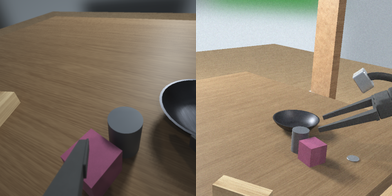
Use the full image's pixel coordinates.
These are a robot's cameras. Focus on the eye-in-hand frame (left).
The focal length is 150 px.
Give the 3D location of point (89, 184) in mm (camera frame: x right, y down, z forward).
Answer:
(-6, 64, 110)

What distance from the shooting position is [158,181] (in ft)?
0.463

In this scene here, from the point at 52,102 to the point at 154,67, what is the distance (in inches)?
8.26

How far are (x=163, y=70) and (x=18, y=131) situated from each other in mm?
275

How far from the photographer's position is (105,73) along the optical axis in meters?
0.301

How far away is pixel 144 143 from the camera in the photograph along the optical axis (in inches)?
6.82

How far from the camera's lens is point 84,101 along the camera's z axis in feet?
0.790

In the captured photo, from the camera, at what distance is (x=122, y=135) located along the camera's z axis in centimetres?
13.5

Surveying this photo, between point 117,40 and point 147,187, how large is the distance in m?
0.392

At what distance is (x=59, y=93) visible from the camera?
0.870 ft

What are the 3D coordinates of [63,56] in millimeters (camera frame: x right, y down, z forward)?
(-91, -110, 386)

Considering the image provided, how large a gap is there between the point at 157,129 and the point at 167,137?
1.4cm

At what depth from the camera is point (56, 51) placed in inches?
16.36

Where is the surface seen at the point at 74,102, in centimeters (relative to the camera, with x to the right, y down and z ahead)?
(-3.8, 0.8, 24.0)

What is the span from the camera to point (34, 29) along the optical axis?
619mm

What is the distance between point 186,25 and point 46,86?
0.494 meters

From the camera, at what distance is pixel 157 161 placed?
0.509ft
